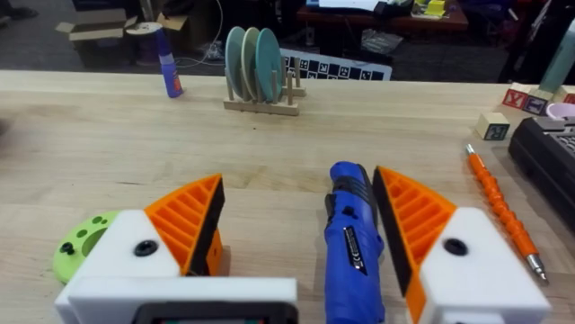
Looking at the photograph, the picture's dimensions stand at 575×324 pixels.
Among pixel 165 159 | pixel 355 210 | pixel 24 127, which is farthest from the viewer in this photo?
pixel 24 127

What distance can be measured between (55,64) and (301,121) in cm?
344.8

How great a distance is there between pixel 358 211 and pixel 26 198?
0.398 metres

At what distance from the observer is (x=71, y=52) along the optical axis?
3260mm

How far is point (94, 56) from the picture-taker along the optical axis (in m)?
3.125

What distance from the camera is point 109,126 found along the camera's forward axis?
526 mm

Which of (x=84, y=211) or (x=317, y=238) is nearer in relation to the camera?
(x=317, y=238)

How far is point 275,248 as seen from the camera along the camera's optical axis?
342 millimetres

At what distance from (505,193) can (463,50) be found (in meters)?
2.865

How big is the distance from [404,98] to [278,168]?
0.296 meters

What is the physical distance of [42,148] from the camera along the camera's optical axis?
1.579 feet

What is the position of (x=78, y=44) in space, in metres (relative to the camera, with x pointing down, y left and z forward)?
(-1.040, 1.970, 3.031)

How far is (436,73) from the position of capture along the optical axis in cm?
244.8

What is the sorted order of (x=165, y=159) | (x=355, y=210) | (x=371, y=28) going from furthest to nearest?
(x=371, y=28)
(x=165, y=159)
(x=355, y=210)

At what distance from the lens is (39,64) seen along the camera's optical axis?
3045 mm

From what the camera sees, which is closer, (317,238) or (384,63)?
(317,238)

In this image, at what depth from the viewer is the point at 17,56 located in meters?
3.187

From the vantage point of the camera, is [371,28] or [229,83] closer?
[229,83]

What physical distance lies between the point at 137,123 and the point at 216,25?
3.237 m

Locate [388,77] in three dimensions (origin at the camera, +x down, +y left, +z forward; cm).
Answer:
(-35.6, -43.5, 147.7)

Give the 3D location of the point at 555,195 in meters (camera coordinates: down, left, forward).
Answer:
(0.044, -0.300, 0.372)

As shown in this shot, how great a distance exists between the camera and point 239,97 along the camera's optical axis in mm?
567

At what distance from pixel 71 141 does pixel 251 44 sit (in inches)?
12.15
